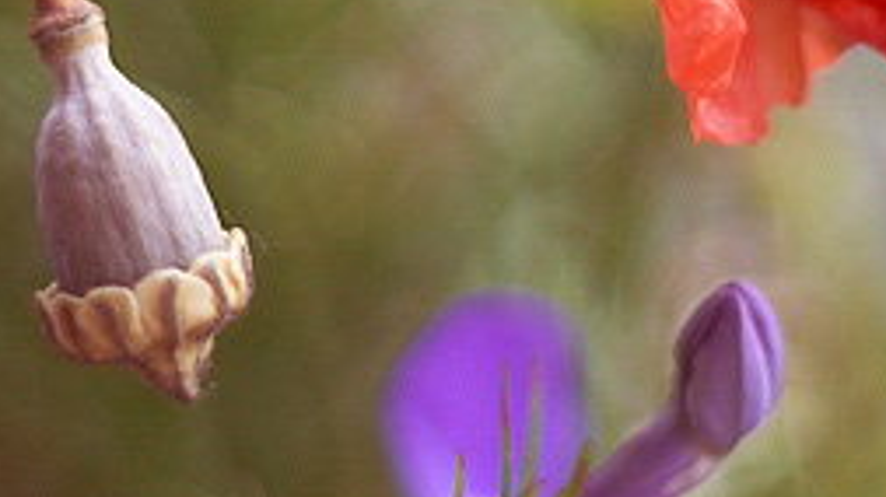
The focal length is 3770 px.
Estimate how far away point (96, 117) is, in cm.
15.2
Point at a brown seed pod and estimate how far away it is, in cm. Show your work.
Pixel: (127, 225)
Endpoints: (71, 29), (183, 400)
Apparent span = √((183 − 71)² + (400 − 29)²) = 388 px
Physical span ≈ 1.6 cm
Depth = focal length × physical span ÷ apparent span = 3770 × 1.6 ÷ 388 = 15.5 cm
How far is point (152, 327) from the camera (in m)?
0.151
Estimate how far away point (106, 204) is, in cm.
15.2
